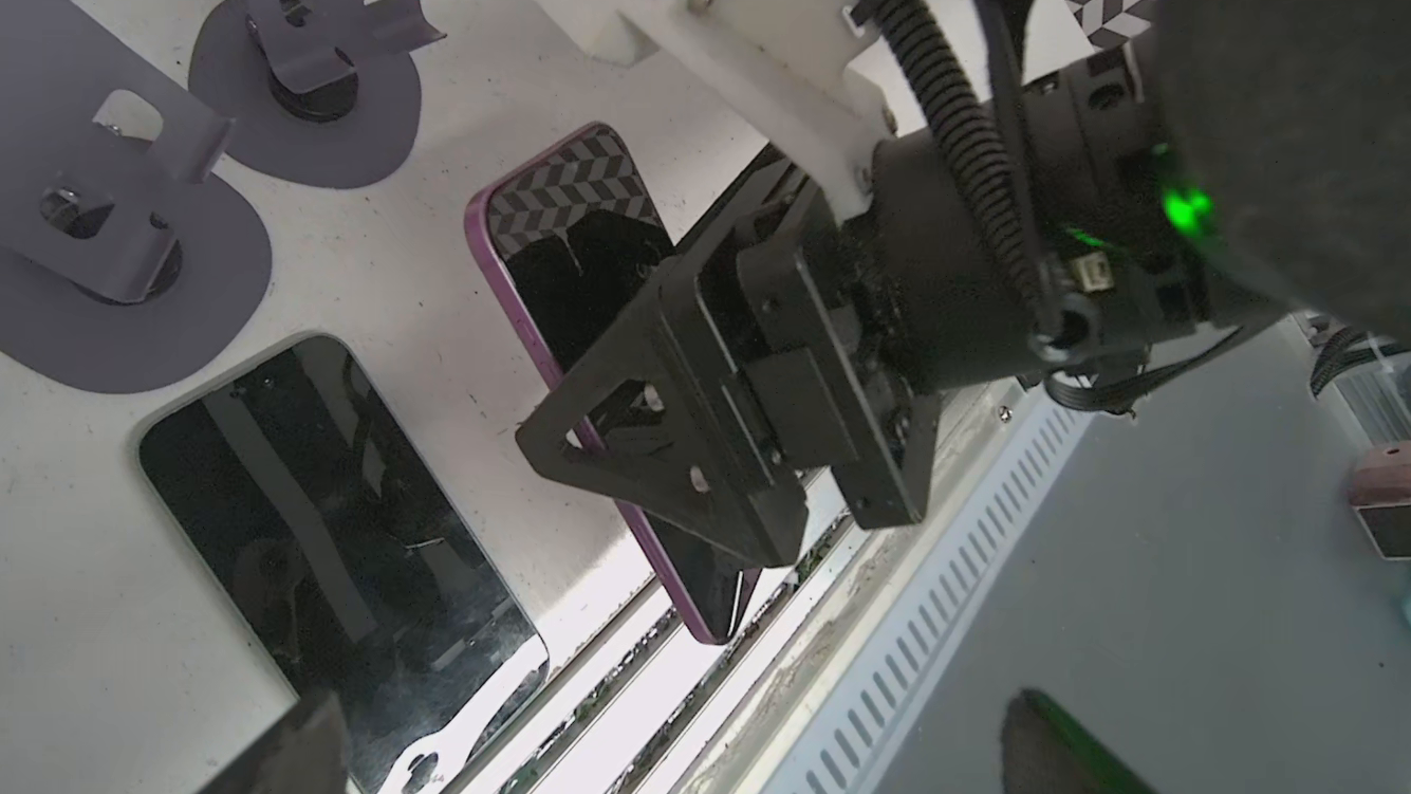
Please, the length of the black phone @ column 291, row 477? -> ~14.8 cm
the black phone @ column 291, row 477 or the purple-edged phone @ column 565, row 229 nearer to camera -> the purple-edged phone
